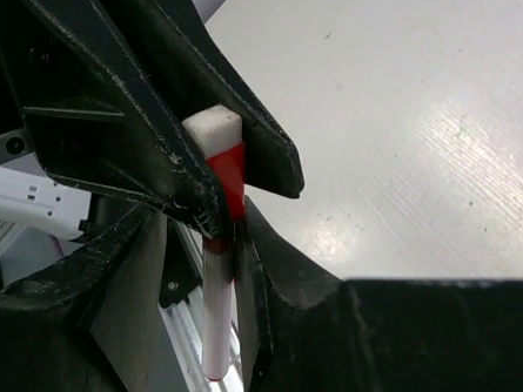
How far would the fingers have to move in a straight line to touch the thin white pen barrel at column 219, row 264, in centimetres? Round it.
3 centimetres
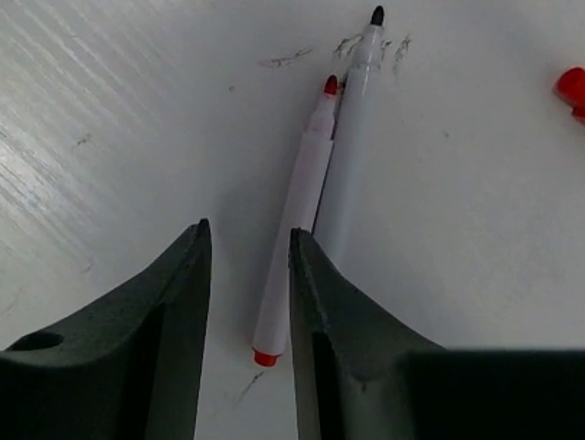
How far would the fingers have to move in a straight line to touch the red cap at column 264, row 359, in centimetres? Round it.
4 centimetres
